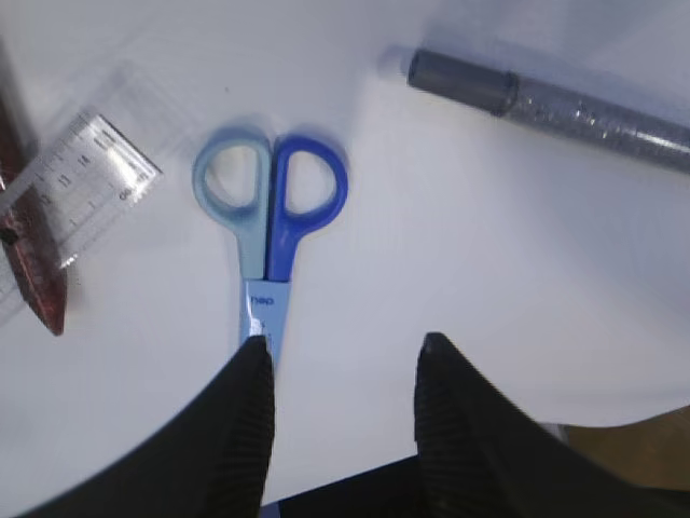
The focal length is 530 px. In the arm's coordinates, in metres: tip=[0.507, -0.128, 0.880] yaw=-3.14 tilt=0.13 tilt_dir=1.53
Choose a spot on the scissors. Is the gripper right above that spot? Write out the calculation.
Scissors: pixel (270, 231)
Going straight down, the gripper lands at: (338, 192)
Offset right in the image ≈ -0.025 m
Offset up in the image ≈ -0.015 m
Image right, in the arm's axes = (cos(yaw), sin(yaw)) = (cos(-3.14), sin(-3.14)) = (-1.000, -0.002)
Image up, in the arm's axes = (-sin(yaw), cos(yaw)) = (0.002, -1.000)
Move = offset right × image right + offset up × image up = -0.025 × (-1.000, -0.002) + (-0.015) × (0.002, -1.000) = (0.025, 0.015) m
Goal = tip + move = (0.507, -0.128) + (0.025, 0.015) = (0.532, -0.113) m
Distance to move = √(0.025² + 0.015²) = 0.029 m
Lined up (within 0.02 m)? 0.029 ≥ 0.02, so no
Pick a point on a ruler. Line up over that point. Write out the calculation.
Ruler: pixel (90, 177)
Going straight down, the gripper lands at: (338, 192)
Offset right in the image ≈ -0.080 m
Offset up in the image ≈ 0.011 m
Image right, in the arm's axes = (cos(yaw), sin(yaw)) = (cos(-3.14), sin(-3.14)) = (-1.000, -0.002)
Image up, in the arm's axes = (-sin(yaw), cos(yaw)) = (0.002, -1.000)
Move = offset right × image right + offset up × image up = -0.080 × (-1.000, -0.002) + 0.011 × (0.002, -1.000) = (0.080, -0.011) m
Goal = tip + move = (0.507, -0.128) + (0.080, -0.011) = (0.587, -0.139) m
Distance to move = √(0.080² + (-0.011)²) = 0.081 m
Lined up already (within 0.02 m)? 0.081 ≥ 0.02, so no
